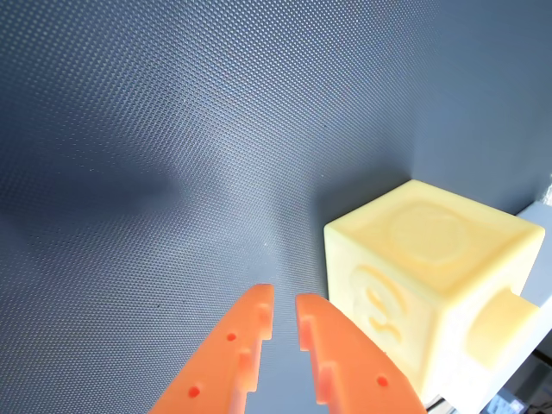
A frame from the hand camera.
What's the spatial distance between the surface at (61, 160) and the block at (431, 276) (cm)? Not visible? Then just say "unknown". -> About 19.0 centimeters
